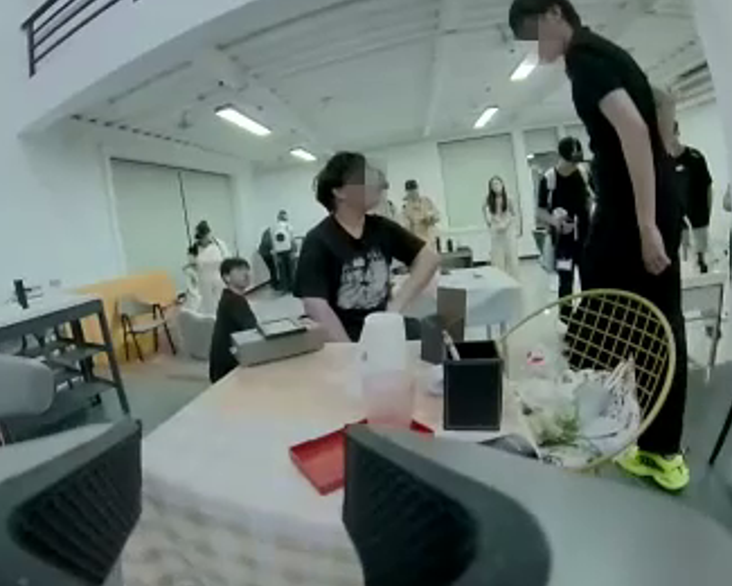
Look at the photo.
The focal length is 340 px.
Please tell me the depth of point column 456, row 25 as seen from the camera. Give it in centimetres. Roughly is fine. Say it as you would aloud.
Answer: two hundred fifty-five centimetres
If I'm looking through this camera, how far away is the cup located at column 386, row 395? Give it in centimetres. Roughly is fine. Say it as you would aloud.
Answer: fifty centimetres
